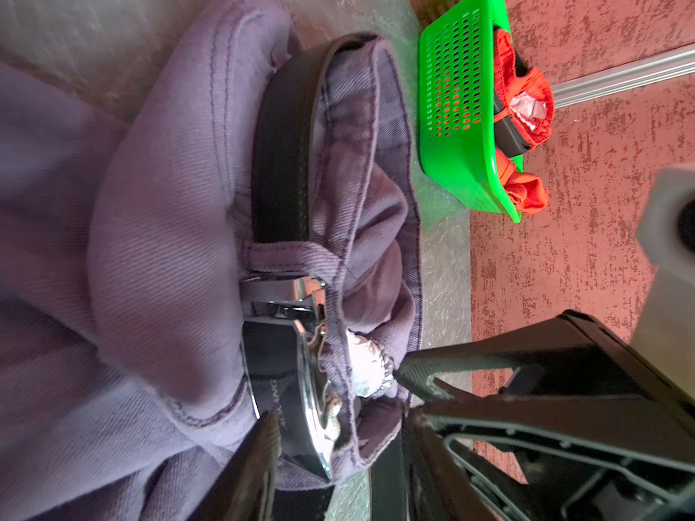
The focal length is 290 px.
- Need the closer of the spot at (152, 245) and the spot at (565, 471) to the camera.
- the spot at (152, 245)
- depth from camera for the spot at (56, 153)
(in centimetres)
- 10.3 cm
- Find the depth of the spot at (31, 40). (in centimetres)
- 9.9 cm
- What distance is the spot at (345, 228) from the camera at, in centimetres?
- 13.8 cm
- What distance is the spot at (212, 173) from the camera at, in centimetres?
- 11.1 cm
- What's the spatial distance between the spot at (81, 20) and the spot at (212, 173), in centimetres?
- 7.6 cm
